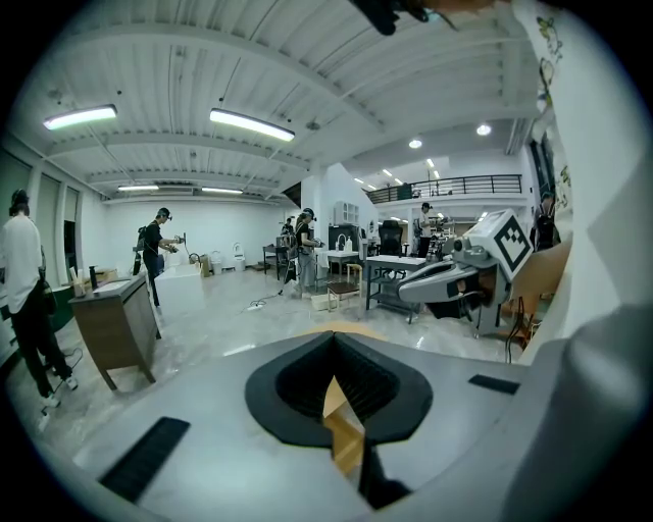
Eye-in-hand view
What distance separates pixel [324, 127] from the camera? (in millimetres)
2039 mm

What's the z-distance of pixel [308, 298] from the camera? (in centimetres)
265.4 cm

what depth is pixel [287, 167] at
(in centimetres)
345.0 cm

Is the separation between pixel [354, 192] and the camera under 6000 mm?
Yes

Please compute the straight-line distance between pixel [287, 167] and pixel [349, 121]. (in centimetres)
210.1 cm

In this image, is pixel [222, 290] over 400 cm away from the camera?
No

